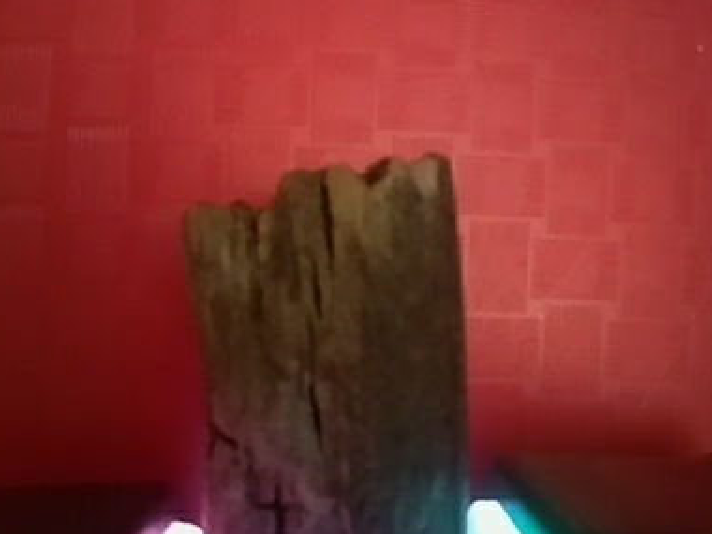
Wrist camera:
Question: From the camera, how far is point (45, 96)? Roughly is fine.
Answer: 6 cm

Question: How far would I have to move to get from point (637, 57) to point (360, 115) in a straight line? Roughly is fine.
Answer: 3 cm

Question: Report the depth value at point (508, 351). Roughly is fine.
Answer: 6 cm

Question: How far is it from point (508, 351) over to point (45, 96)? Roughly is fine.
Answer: 5 cm

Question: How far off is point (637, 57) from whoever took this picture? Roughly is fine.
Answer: 7 cm

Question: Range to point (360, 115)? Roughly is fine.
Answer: 6 cm

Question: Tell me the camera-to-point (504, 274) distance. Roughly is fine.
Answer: 6 cm

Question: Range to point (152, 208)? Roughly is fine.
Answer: 6 cm

